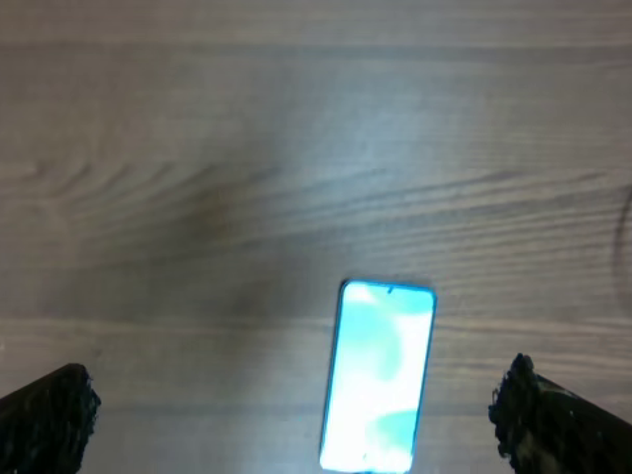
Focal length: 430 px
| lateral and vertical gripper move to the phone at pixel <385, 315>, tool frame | 0.065 m to the right; 0.130 m down. |
